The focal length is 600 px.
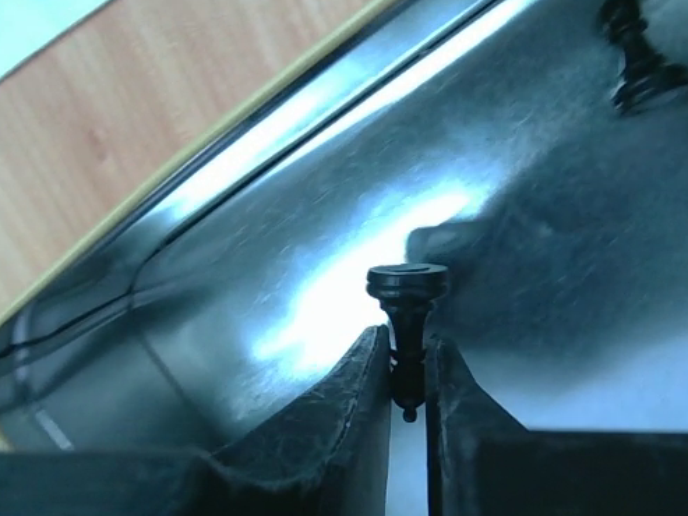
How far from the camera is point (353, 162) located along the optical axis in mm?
154

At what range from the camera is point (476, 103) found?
0.139 metres

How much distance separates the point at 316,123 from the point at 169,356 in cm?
8.6

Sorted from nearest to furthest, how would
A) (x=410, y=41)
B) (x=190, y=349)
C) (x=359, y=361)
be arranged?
1. (x=359, y=361)
2. (x=410, y=41)
3. (x=190, y=349)

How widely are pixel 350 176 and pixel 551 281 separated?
0.057 meters

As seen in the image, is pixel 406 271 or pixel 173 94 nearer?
pixel 406 271

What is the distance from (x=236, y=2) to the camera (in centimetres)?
15.7

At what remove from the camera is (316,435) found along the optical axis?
84 millimetres

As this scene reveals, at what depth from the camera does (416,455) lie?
16.4 centimetres

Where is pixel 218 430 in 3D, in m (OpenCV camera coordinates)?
(-0.038, 0.053, 0.191)

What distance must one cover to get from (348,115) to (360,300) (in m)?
0.049

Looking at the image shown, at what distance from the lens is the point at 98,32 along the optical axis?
17.4 cm

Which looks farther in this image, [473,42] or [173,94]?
[173,94]

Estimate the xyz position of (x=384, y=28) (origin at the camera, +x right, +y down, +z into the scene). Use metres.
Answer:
(0.010, -0.055, 0.144)

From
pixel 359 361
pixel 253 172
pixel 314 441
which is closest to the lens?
pixel 314 441

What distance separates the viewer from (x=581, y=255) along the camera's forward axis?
0.455 ft

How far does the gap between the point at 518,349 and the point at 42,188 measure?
0.149 metres

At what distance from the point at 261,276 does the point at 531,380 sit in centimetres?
7.9

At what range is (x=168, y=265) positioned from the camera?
0.181 meters

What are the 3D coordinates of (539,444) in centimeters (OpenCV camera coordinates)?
(1.1, 1.1, 3.3)

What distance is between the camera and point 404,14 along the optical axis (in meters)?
0.141

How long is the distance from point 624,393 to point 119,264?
0.143m
